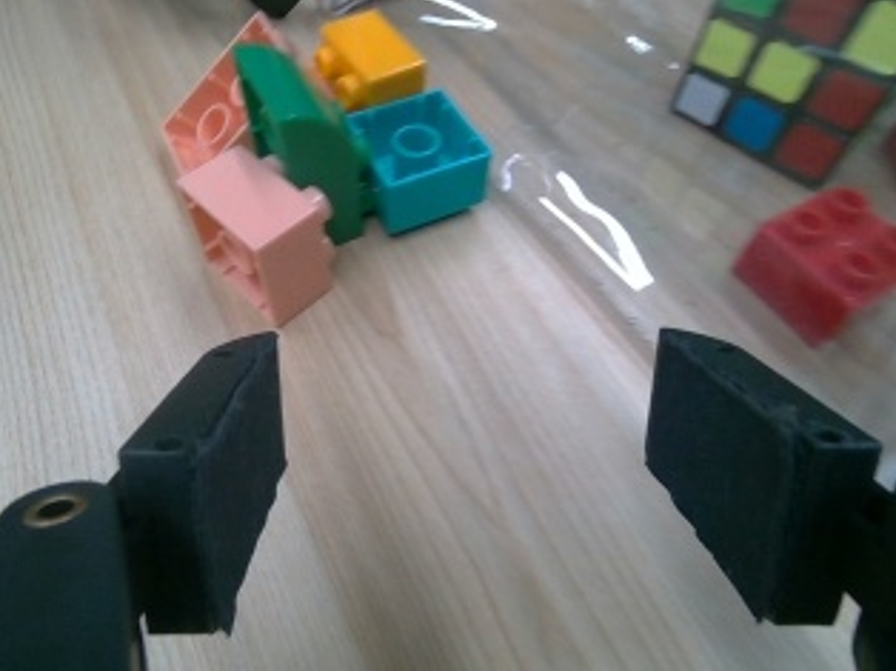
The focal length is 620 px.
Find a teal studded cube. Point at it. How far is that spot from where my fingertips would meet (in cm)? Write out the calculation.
Where the fingertips would meet: at (464, 376), depth ~ 11.2 cm
Teal studded cube: at (423, 158), depth ~ 17.0 cm
Forward = object depth - fingertip depth = 17.0 - 11.2 = 5.8 cm
Right of the fingertips ~ -0.7 cm
Down from the fingertips ~ -5.5 cm
Distance = sqrt(forward**2 + right**2 + down**2) = sqrt(5.8**2 + (-0.7)**2 + (-5.5)**2) = 8.0 cm
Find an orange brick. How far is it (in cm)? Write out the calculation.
Pixel: (372, 55)
Edge pixels: (319, 72), (412, 46)
Apparent size = sqrt((412 - 319)**2 + (72 - 46)**2) = 97 px
Physical size ~ 2.9 cm
Distance from the camera = focal length * physical size / apparent size = 620 * 2.9 / 97 = 18.5 cm
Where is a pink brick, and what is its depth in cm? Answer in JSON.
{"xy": [255, 229], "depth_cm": 14.0}
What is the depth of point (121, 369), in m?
0.156
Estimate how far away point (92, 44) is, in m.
0.229
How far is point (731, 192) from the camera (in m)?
0.195
